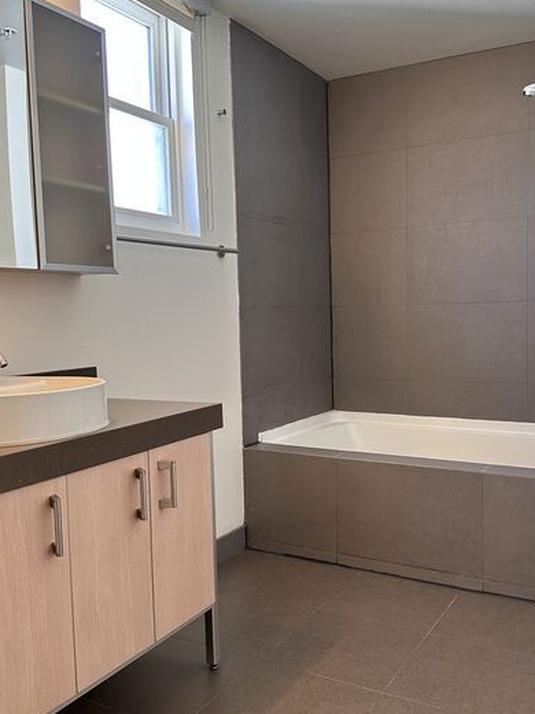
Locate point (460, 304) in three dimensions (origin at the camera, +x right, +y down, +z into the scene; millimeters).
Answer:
(963, -263, 3377)

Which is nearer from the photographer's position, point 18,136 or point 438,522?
point 18,136

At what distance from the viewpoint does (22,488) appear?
1.38 metres

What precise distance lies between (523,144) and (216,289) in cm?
162

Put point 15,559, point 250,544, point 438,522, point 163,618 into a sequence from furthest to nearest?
point 250,544 → point 438,522 → point 163,618 → point 15,559

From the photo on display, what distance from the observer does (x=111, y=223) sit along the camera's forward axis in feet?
7.20

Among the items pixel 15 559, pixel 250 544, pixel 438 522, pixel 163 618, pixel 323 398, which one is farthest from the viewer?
pixel 323 398

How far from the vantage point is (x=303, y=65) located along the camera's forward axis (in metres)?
3.43

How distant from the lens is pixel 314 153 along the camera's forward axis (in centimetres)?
355

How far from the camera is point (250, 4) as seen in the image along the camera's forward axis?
277 centimetres

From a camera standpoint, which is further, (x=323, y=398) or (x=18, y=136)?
(x=323, y=398)

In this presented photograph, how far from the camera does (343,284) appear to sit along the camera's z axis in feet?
12.1

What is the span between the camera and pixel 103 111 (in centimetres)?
218

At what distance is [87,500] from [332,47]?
8.28 feet

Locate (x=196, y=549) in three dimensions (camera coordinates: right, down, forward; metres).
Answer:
(-0.19, 0.53, 1.90)

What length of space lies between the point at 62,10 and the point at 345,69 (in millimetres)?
1819

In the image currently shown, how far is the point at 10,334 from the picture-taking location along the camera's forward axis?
6.50 ft

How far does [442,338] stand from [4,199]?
7.34ft

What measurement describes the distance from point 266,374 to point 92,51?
1.55 meters

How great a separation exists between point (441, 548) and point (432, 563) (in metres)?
0.07

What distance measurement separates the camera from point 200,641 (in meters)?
2.21

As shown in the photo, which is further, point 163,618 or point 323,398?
point 323,398

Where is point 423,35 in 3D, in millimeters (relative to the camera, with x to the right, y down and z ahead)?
(703, -1450, 3057)
